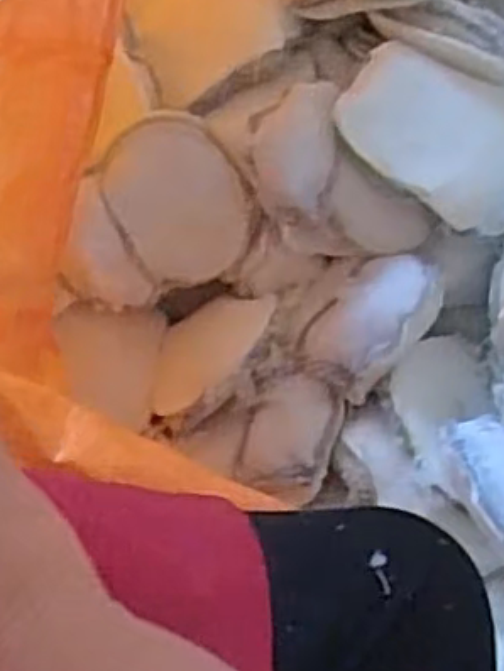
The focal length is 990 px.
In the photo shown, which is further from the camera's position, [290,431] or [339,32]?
[339,32]

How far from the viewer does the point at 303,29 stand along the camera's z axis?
87.3 cm

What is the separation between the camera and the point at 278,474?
78.7 centimetres

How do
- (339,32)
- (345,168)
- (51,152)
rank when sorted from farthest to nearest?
(339,32) → (345,168) → (51,152)

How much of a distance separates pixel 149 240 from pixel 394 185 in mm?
211

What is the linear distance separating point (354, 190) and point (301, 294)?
0.332 feet

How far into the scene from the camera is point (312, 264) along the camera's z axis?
0.832 m

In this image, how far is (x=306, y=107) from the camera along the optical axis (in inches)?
31.62

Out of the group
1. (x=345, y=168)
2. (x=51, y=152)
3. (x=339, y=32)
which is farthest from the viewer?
(x=339, y=32)

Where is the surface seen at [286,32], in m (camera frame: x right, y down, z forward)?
(0.030, -0.262, 0.863)

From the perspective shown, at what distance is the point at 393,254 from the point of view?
0.808m

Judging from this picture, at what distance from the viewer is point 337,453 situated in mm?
778

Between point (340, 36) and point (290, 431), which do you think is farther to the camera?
point (340, 36)

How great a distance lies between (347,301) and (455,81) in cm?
19.3

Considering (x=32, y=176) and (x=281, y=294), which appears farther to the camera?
(x=281, y=294)

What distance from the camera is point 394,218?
2.603ft

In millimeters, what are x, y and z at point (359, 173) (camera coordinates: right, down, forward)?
(85, -129, 787)

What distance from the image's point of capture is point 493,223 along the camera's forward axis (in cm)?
78.1

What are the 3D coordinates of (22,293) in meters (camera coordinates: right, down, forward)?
(-0.146, -0.027, 0.638)

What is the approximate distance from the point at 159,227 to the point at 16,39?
0.239 m

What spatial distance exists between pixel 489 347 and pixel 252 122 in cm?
26.6

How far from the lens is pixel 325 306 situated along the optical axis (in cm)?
79.8

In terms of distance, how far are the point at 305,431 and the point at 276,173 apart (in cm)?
20.9
